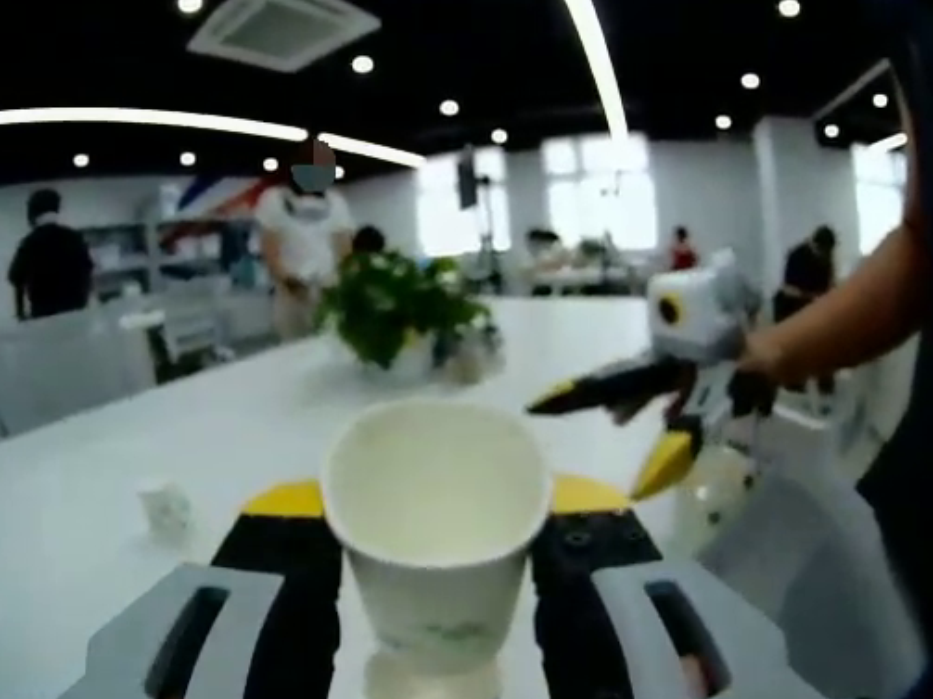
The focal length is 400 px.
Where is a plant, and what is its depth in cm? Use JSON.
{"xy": [388, 301], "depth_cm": 77.8}
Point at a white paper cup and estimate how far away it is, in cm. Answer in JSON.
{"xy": [401, 462], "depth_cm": 10.5}
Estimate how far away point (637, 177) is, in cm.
471.4
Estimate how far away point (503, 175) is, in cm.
568.6
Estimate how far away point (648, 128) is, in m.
4.49
